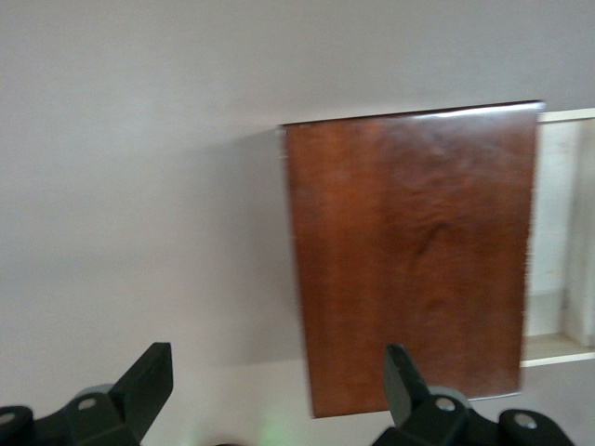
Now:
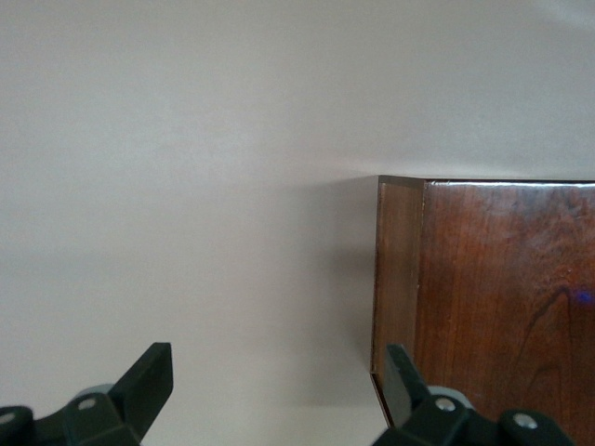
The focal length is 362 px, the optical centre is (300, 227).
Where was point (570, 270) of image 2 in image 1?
[446, 204]
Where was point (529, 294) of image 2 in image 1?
[407, 232]
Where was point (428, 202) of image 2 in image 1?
[287, 149]
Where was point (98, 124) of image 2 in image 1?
out of view
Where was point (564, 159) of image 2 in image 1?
[475, 88]
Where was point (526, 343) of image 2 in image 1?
[411, 282]
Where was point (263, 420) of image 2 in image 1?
[208, 381]
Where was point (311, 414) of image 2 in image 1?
[254, 371]
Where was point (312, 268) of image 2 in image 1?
[230, 231]
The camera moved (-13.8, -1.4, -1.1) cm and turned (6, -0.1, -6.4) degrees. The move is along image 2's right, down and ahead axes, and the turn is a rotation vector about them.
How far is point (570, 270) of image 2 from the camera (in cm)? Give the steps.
Same point in image 1: (446, 204)
Lens distortion: small
Corrected for the turn = (446, 204) rotated by (-6, 0.1, 6.4) degrees = (446, 258)
Disparity in x = 446 - 570 = -124 px
Pixels from centre = 446 - 300 = 146 px
Depth = (focal length * move right - pixels from centre * move ahead) / disparity = (362 * (-13.8) - 146 * (-1.1)) / (-124) = (-4995.6 - (-160.6)) / (-124) = -4835 / (-124) = 39.0 cm
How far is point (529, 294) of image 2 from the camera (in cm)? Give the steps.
Same point in image 1: (407, 232)
Lens distortion: small
Corrected for the turn = (407, 232) rotated by (-6, 0.1, 6.4) degrees = (405, 282)
Disparity in x = 405 - 529 = -124 px
Pixels from centre = 405 - 300 = 105 px
Depth = (focal length * move right - pixels from centre * move ahead) / disparity = (362 * (-13.8) - 105 * (-1.1)) / (-124) = (-4995.6 - (-115.5)) / (-124) = -4880.1 / (-124) = 39.4 cm
